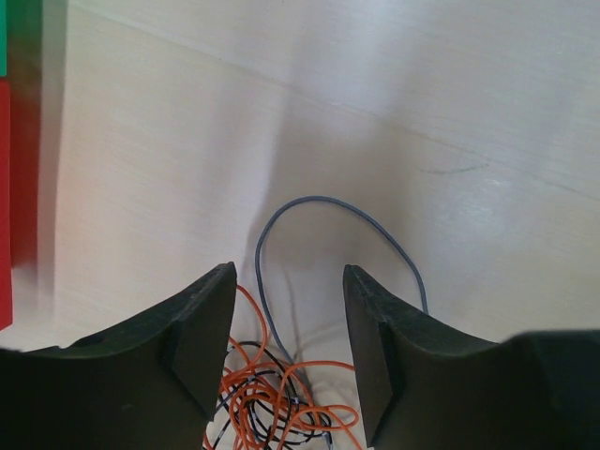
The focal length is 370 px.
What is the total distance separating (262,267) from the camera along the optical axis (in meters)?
0.17

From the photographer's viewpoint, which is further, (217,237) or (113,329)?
(217,237)

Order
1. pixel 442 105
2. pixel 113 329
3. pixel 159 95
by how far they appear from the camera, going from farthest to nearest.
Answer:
pixel 159 95, pixel 442 105, pixel 113 329

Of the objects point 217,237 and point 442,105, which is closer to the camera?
point 442,105

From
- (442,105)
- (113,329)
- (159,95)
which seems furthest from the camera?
(159,95)

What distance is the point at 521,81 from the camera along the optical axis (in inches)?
4.79

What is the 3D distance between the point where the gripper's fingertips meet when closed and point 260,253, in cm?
2.1

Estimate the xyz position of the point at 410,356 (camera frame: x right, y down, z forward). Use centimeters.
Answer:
(1.7, 2.0, 5.8)

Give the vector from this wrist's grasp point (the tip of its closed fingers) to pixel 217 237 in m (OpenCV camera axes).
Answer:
(-0.033, -0.013, 0.018)

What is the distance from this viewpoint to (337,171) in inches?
5.71

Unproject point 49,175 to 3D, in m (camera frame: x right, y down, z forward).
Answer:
(-0.124, -0.027, 0.177)

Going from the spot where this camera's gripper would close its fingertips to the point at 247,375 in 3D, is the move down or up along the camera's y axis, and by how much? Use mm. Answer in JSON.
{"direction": "down", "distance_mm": 56}

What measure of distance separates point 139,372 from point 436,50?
0.13 metres

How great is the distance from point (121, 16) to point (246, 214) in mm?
93

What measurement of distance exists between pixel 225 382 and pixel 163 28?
0.16m

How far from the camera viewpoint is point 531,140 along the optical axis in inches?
4.99

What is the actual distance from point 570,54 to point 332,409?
6.92 inches

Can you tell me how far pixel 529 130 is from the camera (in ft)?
0.41

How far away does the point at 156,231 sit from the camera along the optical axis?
0.569 ft

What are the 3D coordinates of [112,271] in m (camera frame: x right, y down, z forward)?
(-0.098, 0.021, 0.188)

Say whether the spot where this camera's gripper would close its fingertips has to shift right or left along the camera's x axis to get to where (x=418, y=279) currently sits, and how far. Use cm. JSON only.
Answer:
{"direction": "right", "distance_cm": 5.4}

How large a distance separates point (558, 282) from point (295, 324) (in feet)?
0.36

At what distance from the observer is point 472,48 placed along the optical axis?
12.2 centimetres

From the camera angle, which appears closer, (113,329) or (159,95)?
(113,329)

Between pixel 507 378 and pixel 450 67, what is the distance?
0.385 ft

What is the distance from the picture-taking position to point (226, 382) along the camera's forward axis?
18.2 cm

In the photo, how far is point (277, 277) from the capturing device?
0.17m
